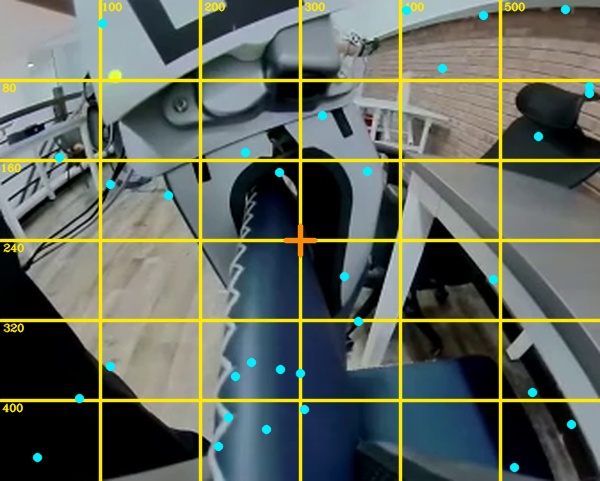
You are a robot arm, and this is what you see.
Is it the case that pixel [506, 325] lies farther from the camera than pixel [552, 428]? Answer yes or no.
yes
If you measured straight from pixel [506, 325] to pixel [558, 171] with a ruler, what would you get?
29.6 inches
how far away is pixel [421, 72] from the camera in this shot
78.3 inches
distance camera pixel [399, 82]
96.4 inches
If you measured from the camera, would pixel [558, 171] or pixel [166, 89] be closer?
pixel [166, 89]
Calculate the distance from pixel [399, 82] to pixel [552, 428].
114.3 inches
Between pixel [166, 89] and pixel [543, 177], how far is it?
36.9 inches
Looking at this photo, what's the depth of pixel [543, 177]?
24.8 inches
